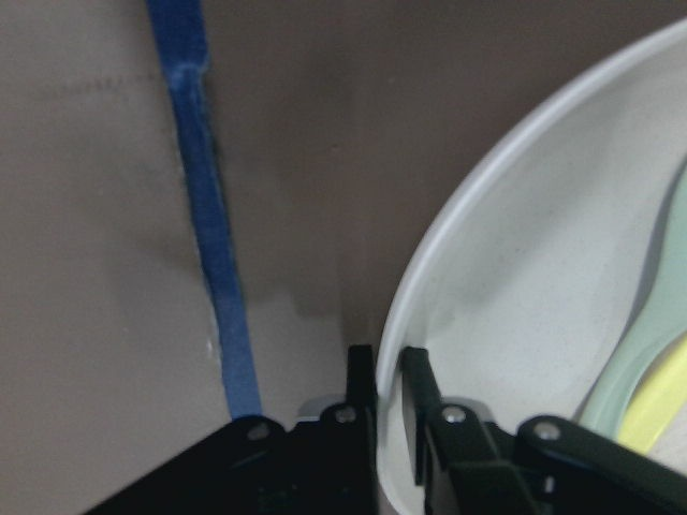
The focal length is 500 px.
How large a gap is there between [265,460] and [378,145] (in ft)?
0.252

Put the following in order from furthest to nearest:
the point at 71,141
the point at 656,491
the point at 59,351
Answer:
the point at 59,351 > the point at 71,141 > the point at 656,491

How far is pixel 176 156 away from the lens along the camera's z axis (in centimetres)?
11.5

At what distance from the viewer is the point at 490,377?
0.553ft

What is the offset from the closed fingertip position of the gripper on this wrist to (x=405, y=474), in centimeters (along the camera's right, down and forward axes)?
(0.5, 3.1, 0.1)

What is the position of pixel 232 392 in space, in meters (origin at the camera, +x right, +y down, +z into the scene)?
(-0.038, 0.043, 0.159)

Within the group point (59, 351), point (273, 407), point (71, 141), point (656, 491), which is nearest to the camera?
point (656, 491)

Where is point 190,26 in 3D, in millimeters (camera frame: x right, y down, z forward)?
(-33, -47, 102)

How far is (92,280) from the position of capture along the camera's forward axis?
5.00 inches

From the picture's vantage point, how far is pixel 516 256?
0.147 m

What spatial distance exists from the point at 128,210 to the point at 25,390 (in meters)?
0.065

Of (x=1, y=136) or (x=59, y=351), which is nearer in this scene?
(x=1, y=136)

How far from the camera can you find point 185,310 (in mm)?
138

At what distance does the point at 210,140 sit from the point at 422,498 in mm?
134

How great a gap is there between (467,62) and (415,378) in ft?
0.262

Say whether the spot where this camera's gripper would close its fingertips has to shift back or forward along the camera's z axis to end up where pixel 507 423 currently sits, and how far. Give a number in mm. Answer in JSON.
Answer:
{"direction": "forward", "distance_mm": 24}

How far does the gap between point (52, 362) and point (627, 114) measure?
168 mm

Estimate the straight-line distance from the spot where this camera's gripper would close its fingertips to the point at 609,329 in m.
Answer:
0.078

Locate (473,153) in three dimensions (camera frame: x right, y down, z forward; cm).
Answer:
(3.2, -2.7, 13.4)

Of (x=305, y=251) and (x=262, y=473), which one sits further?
(x=305, y=251)

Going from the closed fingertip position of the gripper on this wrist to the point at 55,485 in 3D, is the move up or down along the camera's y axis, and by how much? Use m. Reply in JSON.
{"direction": "down", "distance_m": 0.036}

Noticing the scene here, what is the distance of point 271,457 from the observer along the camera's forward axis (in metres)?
0.101

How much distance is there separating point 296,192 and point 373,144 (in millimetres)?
23

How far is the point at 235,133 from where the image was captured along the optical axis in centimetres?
11.6

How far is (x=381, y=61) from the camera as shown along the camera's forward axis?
11.5 centimetres

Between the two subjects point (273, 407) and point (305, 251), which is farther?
point (273, 407)

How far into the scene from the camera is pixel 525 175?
134mm
